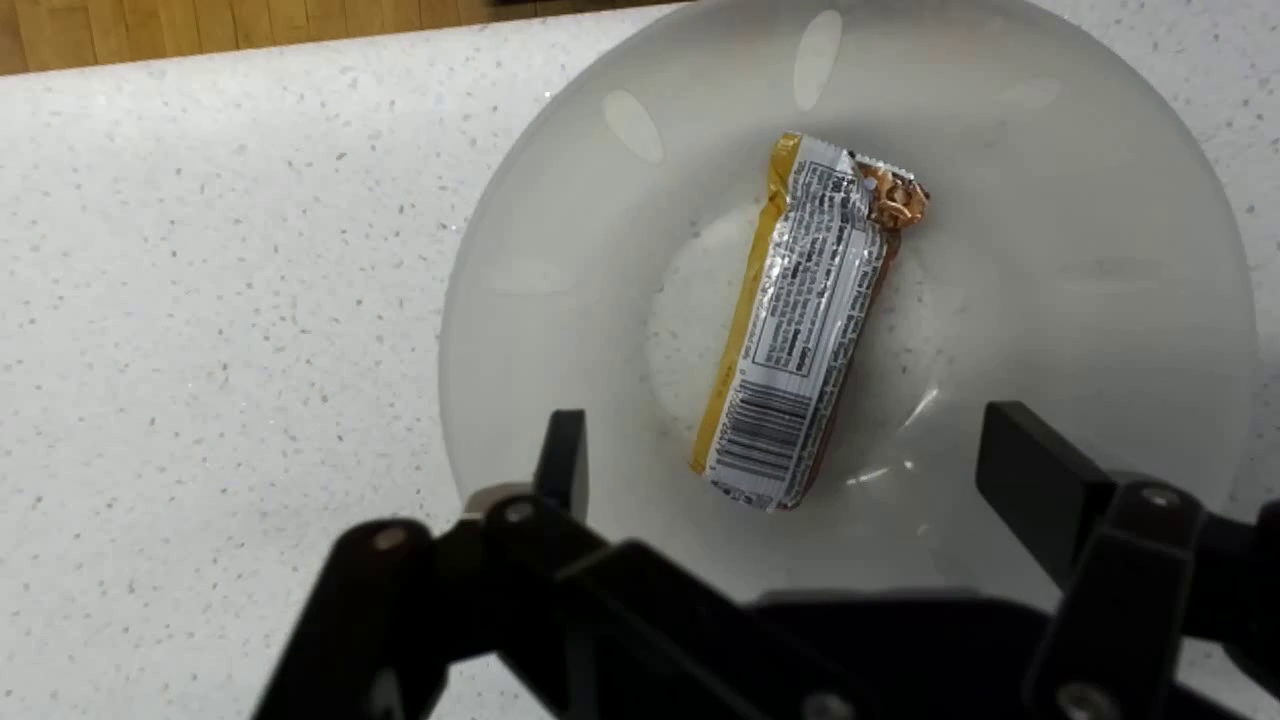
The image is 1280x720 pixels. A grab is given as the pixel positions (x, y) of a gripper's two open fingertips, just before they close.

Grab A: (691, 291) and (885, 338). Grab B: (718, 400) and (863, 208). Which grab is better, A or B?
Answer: A

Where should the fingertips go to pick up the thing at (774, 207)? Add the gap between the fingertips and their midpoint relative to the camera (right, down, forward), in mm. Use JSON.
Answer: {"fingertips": [[699, 294], [873, 356]], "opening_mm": 60, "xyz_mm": [46, -9, 238]}

